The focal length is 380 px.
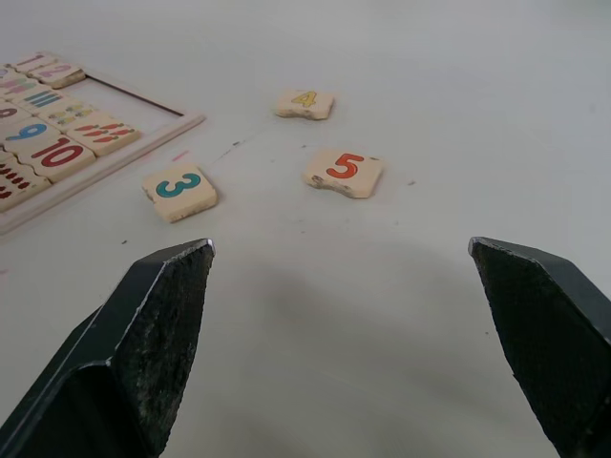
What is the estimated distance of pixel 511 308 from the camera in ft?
0.27

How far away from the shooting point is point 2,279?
0.14 meters

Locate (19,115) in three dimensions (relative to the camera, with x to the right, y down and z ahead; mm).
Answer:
(-182, -73, 233)

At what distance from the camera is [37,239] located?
16.0 cm

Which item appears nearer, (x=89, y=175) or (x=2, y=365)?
(x=2, y=365)

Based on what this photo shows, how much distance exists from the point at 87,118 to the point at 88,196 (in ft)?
0.25

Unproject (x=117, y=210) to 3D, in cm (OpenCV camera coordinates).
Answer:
(-8.8, -0.9, 17.3)

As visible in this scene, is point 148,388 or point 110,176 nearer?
point 148,388

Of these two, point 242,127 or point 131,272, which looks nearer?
point 131,272

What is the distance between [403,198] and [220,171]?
0.307 feet

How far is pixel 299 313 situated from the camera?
0.13 metres

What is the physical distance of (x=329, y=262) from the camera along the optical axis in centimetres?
14.7

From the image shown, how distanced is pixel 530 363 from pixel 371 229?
90 millimetres

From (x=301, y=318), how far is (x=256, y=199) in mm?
68

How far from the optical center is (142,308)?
63mm

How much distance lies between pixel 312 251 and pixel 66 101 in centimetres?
21.0

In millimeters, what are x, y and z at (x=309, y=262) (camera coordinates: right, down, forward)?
(2, 13, 147)

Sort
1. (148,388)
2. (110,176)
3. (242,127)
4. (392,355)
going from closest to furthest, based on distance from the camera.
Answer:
(148,388) → (392,355) → (110,176) → (242,127)

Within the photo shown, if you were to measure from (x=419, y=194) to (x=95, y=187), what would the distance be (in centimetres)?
15.9

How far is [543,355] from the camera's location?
71 mm

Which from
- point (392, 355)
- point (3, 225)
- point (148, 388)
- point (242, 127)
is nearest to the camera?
point (148, 388)

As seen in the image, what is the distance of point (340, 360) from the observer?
0.12 meters

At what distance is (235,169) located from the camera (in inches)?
7.60
